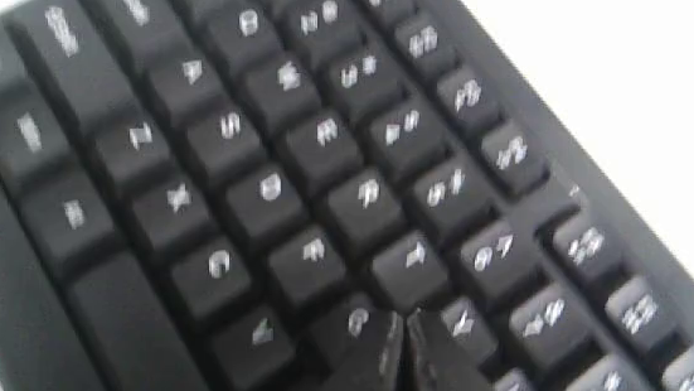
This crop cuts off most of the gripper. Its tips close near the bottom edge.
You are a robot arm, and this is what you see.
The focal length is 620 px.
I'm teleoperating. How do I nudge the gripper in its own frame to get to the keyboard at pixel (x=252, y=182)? 0.035 m to the left; 0.029 m up; 0.041 m forward.
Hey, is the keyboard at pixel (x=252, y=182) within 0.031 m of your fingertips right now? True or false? False.
